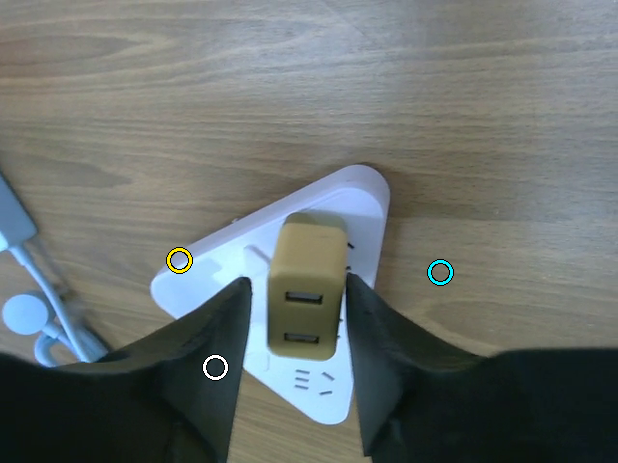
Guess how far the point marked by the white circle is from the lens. The point marked by the white circle sits about 0.089m away.
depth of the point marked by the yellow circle It's about 0.200m away.
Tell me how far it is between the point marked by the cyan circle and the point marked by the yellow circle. 0.133m
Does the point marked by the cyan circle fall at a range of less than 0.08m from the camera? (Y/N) N
